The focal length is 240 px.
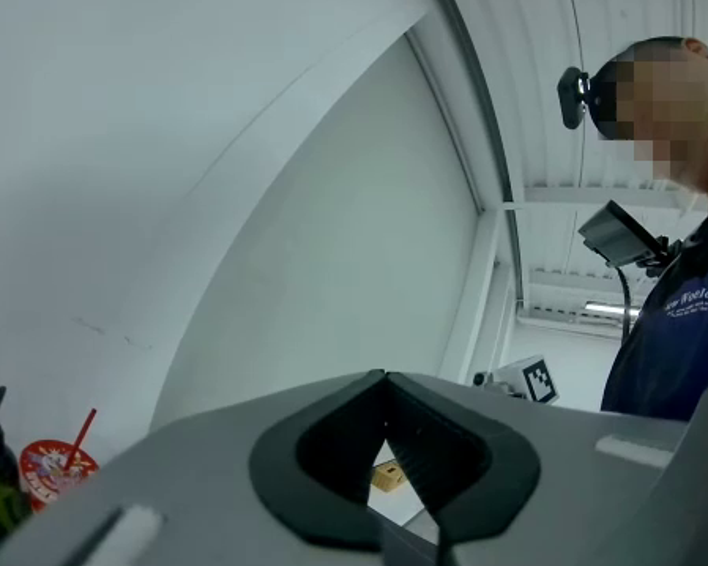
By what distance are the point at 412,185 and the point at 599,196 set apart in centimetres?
181.2

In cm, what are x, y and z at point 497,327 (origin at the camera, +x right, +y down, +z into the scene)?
(158.9, 52.8, 238.1)

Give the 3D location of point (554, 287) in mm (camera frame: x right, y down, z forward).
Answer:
(2888, 133, 2773)

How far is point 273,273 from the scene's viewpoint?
1.981 feet

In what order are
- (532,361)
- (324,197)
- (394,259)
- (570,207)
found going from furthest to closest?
(570,207)
(394,259)
(324,197)
(532,361)

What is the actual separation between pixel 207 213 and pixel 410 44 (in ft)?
4.36

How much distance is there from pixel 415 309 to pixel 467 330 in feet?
2.25

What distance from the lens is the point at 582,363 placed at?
10.108 feet

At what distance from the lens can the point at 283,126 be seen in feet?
1.28

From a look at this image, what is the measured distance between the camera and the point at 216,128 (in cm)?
31.5

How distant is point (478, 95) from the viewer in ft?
3.58

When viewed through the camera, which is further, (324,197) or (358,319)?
(358,319)

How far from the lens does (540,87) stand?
0.95m

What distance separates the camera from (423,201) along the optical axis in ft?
3.67

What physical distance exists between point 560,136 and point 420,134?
4.019 feet

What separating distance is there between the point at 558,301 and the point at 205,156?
196.02 inches

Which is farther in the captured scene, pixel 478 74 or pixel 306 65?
pixel 478 74

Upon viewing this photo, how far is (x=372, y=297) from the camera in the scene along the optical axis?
91.6 cm

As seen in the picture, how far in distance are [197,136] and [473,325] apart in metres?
1.79

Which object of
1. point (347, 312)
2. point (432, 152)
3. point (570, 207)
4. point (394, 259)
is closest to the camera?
point (347, 312)

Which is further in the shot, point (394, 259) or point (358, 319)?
point (394, 259)

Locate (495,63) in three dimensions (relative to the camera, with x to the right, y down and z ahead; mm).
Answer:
(753, -1203, 847)

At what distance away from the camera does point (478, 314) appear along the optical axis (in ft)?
5.43
